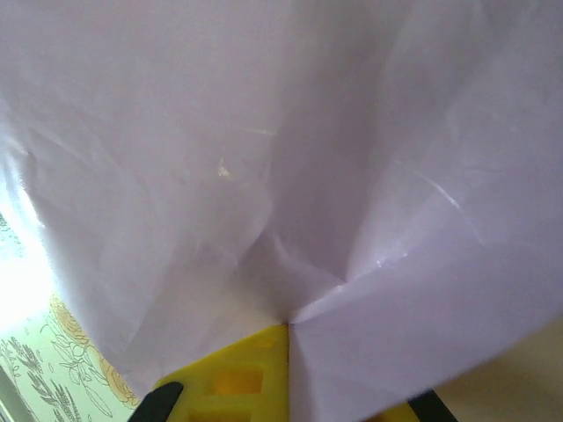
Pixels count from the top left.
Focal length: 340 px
Determine the distance from the surface at (x=444, y=125) to the surface at (x=468, y=113).
Approximately 0.5 centimeters.
Find the distance between the surface at (x=136, y=399) and the surface at (x=144, y=111).
Approximately 12.3 centimeters.
Give me the depth of the surface at (x=468, y=113).
Approximately 7.3 centimeters.
